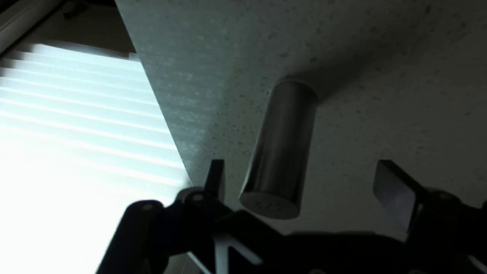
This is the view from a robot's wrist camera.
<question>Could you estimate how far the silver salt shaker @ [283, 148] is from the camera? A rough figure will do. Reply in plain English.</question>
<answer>From the viewpoint of this photo, the silver salt shaker @ [283, 148] is 6 in away.</answer>
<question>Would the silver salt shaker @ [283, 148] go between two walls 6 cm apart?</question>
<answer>yes</answer>
